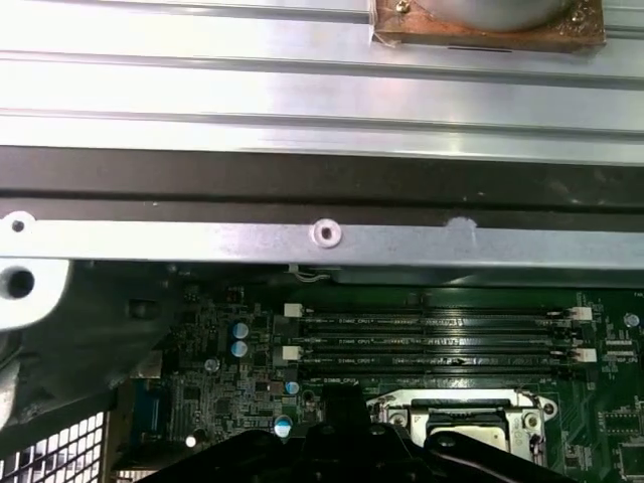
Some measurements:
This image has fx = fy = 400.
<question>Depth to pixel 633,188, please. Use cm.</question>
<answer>Pixel 633,188 sits about 6.9 centimeters away.</answer>
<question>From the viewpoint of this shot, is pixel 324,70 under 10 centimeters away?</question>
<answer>no</answer>
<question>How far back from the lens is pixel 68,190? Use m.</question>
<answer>Somewhere near 0.065 meters.</answer>
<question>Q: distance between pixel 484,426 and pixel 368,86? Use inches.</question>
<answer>Best guess: 8.2 inches.</answer>
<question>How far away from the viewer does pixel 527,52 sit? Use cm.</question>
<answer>Somewhere near 26.9 centimeters.</answer>
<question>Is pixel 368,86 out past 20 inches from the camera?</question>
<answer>no</answer>
